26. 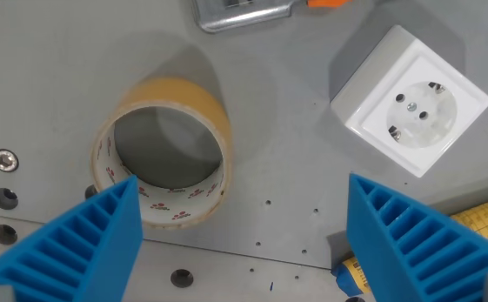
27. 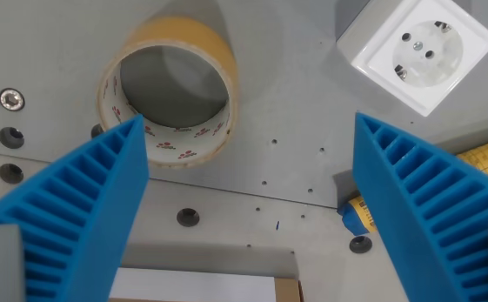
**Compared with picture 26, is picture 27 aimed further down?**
Yes

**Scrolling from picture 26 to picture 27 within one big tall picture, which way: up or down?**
Down

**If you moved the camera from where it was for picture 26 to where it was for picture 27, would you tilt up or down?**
Down

